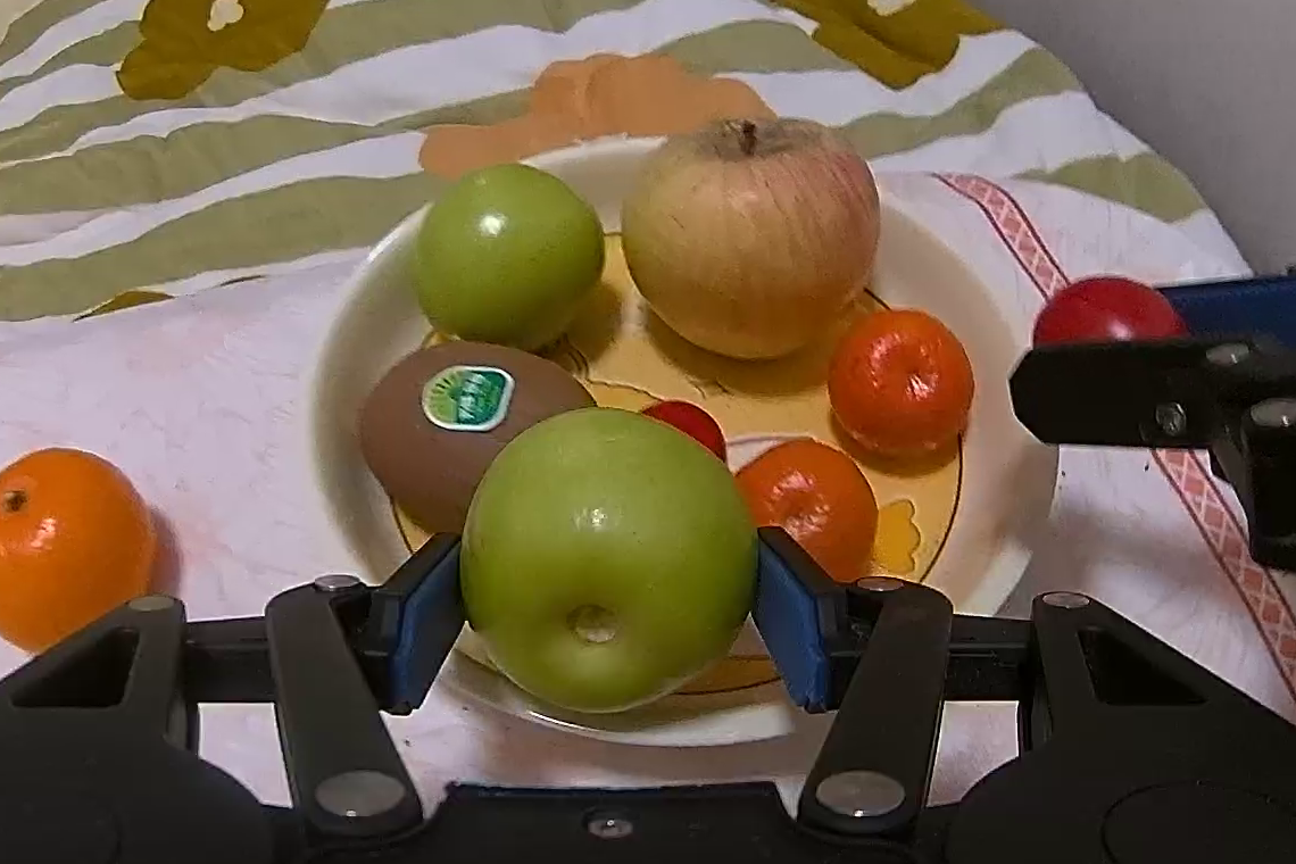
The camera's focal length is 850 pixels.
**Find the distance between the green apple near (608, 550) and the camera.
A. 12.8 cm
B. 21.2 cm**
A

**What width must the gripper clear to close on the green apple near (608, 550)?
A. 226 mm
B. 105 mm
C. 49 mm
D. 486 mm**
C

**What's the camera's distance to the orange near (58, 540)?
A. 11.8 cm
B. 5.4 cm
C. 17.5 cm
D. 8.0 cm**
C

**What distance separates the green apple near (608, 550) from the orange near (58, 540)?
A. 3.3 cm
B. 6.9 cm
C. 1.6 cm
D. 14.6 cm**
D

